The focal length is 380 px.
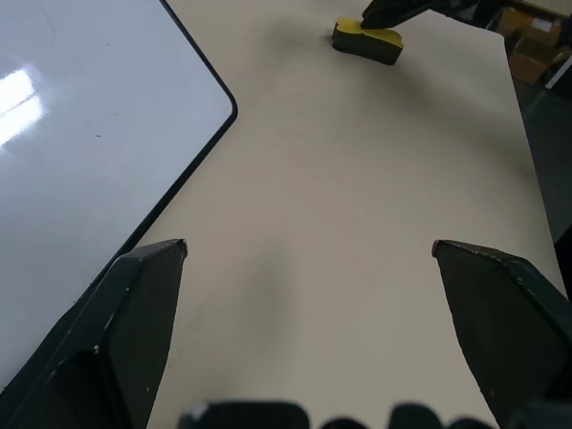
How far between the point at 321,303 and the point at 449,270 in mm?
90

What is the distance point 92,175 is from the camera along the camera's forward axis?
6.20 inches

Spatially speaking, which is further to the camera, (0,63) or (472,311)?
(0,63)

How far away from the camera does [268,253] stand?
0.189 m

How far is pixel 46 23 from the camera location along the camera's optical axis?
6.22 inches

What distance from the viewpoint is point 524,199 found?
0.950ft

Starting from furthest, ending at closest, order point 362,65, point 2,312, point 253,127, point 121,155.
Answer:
point 362,65 → point 253,127 → point 121,155 → point 2,312

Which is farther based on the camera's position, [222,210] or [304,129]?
[304,129]

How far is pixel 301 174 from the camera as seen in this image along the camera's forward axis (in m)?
0.237

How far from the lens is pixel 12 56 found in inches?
5.67

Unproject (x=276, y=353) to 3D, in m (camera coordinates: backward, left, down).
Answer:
(-0.155, 0.004, 0.058)

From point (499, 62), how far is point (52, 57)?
1.624 ft

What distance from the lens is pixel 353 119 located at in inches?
11.56

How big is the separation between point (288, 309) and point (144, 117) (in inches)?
4.63

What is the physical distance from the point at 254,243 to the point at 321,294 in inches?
1.65

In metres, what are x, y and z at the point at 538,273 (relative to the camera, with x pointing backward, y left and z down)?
(-0.073, -0.049, 0.012)

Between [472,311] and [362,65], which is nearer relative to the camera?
[472,311]

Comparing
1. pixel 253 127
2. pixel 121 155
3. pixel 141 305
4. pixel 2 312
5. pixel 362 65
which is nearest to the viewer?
pixel 141 305

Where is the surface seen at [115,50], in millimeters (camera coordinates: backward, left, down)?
(-184, 84, -81)

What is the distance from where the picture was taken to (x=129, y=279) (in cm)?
6.8

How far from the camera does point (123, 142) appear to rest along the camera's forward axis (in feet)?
0.572

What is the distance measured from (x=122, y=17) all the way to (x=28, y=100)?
0.077 metres

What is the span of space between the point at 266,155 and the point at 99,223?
114 mm
